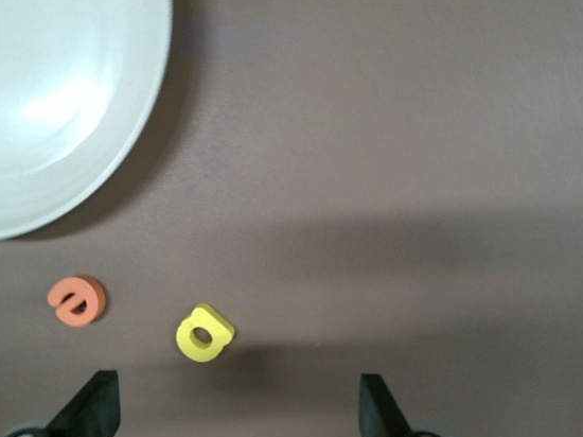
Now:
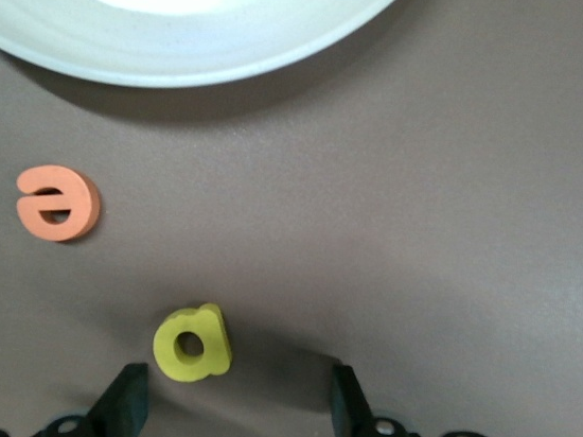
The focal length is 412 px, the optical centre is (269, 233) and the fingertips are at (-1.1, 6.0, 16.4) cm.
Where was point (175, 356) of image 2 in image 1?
[195, 346]
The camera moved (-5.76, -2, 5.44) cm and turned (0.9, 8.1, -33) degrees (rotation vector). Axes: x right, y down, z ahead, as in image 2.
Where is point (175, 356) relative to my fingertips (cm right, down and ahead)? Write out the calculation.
In image 1: (195, 346)
Lens distortion: small
Corrected for the turn = (195, 346) rotated by (-0.9, -8.1, 33) degrees = (81, 280)
Disparity in x = 81 - 175 = -94 px
Pixels from centre = 81 - 269 = -188 px
Depth = (focal length * move right - pixels from centre * move ahead) / disparity = (412 * (-5.76) - (-188) * 5.44) / (-94) = (-2373.12 - (-1022.72)) / (-94) = -1350.4 / (-94) = 14.4 cm
Right of the camera = (x - centre x) * depth / focal length = (175 - 269) * 14.4 / 412 = -3.3 cm
Down from the camera = (y - centre y) * depth / focal length = (356 - 233) * 14.4 / 412 = 4.3 cm
Offset = (right, down, depth) - fingertips = (-3.3, 4.3, 14.4) - (-1.1, 6.0, 16.4) = (-2.2, -1.7, -2.0) cm
Is that point where the fingertips would close? no
